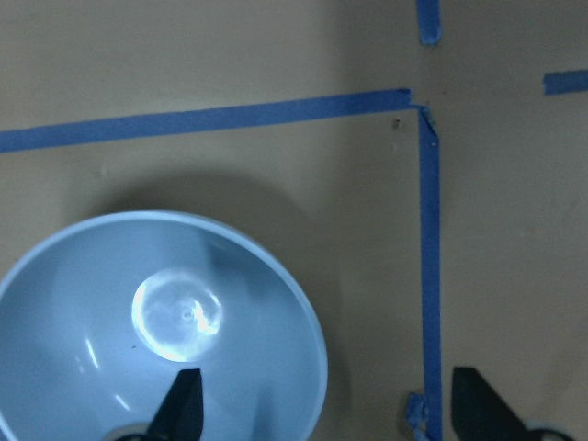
sensor-to-spot at x=345, y=193 distance: 22 cm
the spot at x=424, y=186 camera range: 22 cm
distance from camera to the spot at x=319, y=115: 21 cm
Distance (the spot at x=424, y=186, the spot at x=335, y=331): 9 cm
depth of the spot at x=335, y=331: 24 cm
